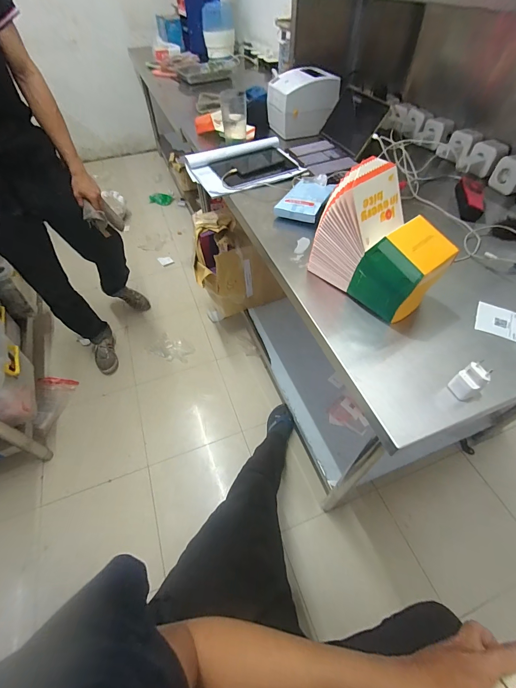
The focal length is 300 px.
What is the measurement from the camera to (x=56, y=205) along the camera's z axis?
112.6 cm

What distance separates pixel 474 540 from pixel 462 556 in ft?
0.235

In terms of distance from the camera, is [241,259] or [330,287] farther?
[241,259]

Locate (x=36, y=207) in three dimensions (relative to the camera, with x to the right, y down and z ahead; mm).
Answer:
(-770, -475, 1060)

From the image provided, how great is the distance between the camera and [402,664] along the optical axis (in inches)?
11.37

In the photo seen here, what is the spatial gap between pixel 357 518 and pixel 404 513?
17.6cm

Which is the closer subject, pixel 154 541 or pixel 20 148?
pixel 20 148

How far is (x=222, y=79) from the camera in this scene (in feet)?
5.836

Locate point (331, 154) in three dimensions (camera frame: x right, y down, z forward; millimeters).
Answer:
(246, -630, 1014)

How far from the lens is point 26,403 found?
3.646 ft

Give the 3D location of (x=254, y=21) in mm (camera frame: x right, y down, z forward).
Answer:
(-20, -2131, 2015)

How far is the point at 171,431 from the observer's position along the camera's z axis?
51.48 inches

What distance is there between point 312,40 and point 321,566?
6.402ft

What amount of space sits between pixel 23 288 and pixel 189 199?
1.313m

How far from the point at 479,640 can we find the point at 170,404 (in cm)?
123.4

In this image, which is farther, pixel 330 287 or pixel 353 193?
pixel 330 287

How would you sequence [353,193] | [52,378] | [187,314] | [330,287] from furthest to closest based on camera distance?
[187,314] > [52,378] > [330,287] > [353,193]

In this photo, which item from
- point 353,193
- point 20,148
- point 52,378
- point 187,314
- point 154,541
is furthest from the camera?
point 187,314

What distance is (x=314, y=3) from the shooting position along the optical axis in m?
1.114

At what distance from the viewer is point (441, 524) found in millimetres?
1105

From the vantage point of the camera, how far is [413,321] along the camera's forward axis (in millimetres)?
629

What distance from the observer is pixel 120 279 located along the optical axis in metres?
1.554

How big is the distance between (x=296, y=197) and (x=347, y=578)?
1.211 metres
